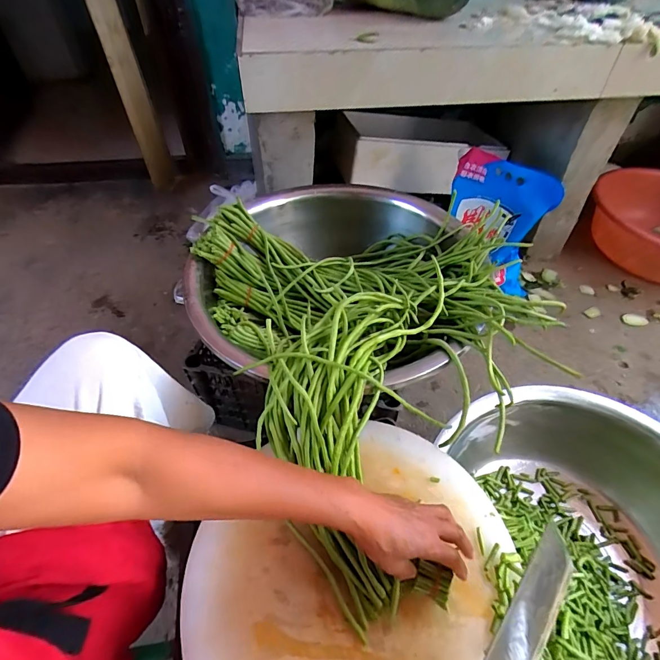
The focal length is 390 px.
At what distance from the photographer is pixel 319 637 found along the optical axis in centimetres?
44.8

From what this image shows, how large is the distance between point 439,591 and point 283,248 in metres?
0.622

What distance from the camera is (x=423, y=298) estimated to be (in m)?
0.645

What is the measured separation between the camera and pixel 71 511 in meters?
0.270

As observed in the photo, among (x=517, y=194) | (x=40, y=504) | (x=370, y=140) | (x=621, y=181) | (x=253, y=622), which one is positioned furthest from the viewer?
(x=621, y=181)

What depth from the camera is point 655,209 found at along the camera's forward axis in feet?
5.244

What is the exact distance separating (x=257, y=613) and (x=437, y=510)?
241 millimetres

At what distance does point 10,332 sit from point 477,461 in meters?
1.372

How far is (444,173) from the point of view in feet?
4.777

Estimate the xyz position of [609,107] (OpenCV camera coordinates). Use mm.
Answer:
(759, -605, 1066)

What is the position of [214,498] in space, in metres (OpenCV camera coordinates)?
(-0.098, 0.142, 0.331)

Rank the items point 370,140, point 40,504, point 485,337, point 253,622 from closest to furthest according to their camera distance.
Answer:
point 40,504, point 253,622, point 485,337, point 370,140

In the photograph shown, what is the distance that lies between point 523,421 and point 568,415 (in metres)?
0.079

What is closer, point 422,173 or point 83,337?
point 83,337

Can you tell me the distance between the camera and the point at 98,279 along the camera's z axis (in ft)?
4.402

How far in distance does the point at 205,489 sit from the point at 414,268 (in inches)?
23.18

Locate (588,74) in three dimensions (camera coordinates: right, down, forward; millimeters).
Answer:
(597, -591, 906)

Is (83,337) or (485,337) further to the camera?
(485,337)

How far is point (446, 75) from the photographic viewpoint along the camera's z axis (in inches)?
33.74

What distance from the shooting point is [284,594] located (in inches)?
18.65

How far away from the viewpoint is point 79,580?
1.337 feet

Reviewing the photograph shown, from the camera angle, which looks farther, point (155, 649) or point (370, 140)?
point (370, 140)

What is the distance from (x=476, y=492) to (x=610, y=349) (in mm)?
903
